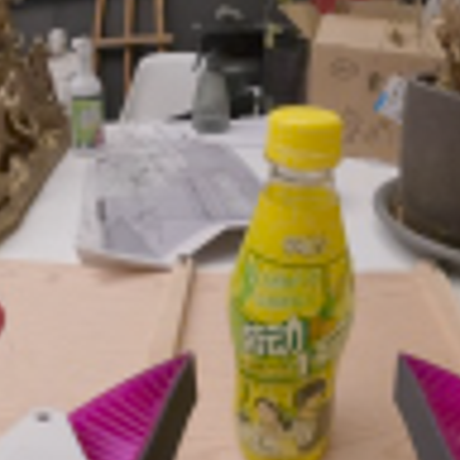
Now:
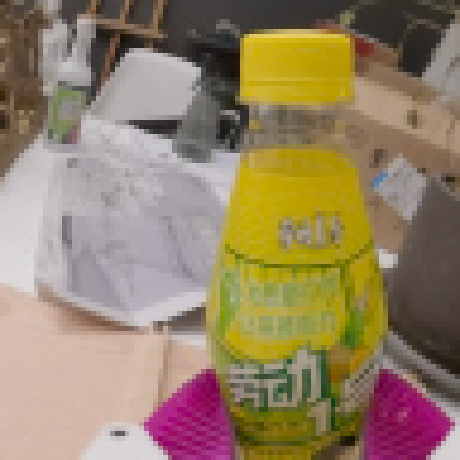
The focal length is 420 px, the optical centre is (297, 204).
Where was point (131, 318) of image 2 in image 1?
[161, 259]
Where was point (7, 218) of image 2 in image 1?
[50, 215]
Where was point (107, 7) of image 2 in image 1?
[110, 27]
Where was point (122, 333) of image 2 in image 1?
[154, 273]
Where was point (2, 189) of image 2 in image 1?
[43, 196]
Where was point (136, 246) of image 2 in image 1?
[164, 208]
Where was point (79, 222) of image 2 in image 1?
[111, 202]
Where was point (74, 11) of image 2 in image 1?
[81, 41]
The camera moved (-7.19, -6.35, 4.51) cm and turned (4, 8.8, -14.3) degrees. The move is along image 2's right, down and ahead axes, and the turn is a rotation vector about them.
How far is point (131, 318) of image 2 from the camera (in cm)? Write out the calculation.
In image 1: (161, 259)
Lens distortion: too large to triangulate
Depth by eye ≈ 36.4 cm
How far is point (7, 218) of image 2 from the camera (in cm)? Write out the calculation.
In image 1: (50, 215)
Lens distortion: too large to triangulate
Depth by eye ≈ 42.3 cm
